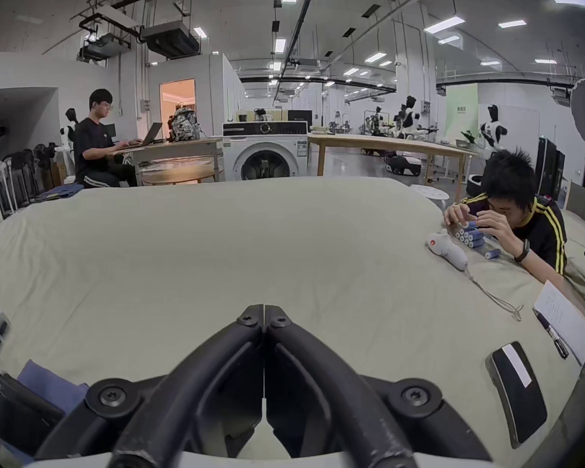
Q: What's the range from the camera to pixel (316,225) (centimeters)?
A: The distance between the lens and pixel (316,225) is 57.8 cm.
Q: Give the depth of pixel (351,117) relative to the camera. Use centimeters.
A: Pixel (351,117) lies at roughly 719.5 cm from the camera.
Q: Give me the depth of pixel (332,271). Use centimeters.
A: Pixel (332,271) sits 40.6 cm from the camera.
